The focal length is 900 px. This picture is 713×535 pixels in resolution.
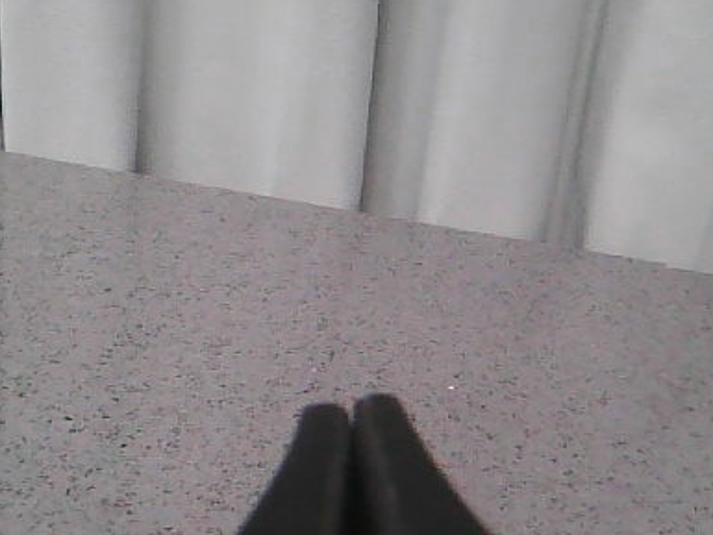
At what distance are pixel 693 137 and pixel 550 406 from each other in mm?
249

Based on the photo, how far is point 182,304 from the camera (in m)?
0.513

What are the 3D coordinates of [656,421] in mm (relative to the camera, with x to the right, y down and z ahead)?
(158, 80, 484)

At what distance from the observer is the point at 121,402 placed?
0.430m

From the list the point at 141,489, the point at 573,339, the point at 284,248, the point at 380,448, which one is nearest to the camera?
the point at 380,448

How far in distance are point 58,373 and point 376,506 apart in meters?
0.384

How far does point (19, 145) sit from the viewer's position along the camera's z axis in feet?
2.161

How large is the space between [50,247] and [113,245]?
0.037m

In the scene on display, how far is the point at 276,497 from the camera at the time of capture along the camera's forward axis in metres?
0.090

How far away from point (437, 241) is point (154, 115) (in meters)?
0.229

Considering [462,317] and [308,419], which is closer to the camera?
[308,419]

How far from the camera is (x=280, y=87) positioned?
628mm

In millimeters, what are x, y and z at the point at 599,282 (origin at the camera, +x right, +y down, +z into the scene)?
(165, 10, 617)

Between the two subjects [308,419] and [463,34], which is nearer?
[308,419]

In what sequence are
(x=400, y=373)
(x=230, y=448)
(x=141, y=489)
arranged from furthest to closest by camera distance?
(x=400, y=373), (x=230, y=448), (x=141, y=489)

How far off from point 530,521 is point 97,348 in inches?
8.94

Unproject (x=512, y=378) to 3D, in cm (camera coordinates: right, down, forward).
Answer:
(8.5, 6.0, 49.8)

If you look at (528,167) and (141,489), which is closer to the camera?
(141,489)

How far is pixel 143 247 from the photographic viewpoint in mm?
565

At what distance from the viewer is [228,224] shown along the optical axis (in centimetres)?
61.1

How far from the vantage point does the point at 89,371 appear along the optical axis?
448mm

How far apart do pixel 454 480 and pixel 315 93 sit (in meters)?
0.306

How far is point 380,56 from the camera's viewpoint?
2.061ft
